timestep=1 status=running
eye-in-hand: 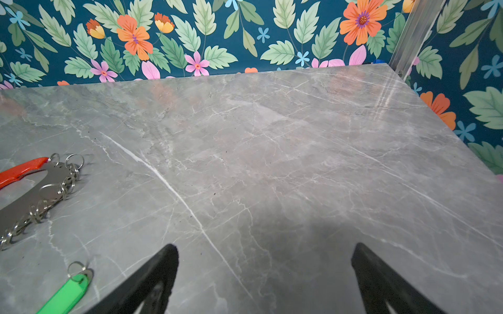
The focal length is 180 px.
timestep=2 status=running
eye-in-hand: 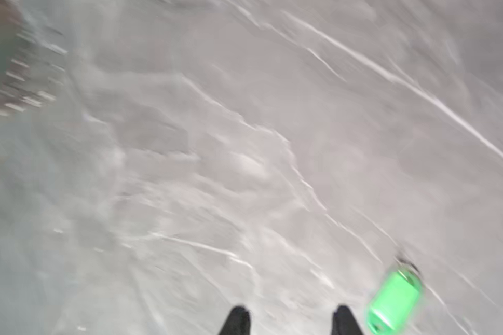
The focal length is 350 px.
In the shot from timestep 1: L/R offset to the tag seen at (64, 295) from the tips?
168 mm left

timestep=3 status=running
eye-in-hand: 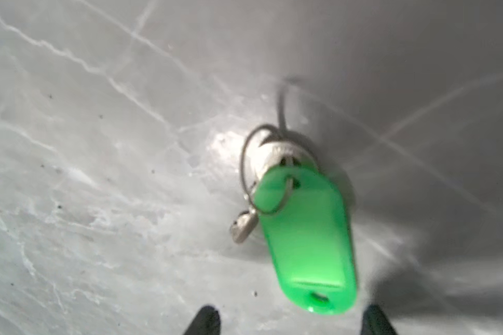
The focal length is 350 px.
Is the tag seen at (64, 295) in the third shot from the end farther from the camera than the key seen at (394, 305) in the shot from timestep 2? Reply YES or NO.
NO

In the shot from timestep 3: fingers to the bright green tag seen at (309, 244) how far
24 mm

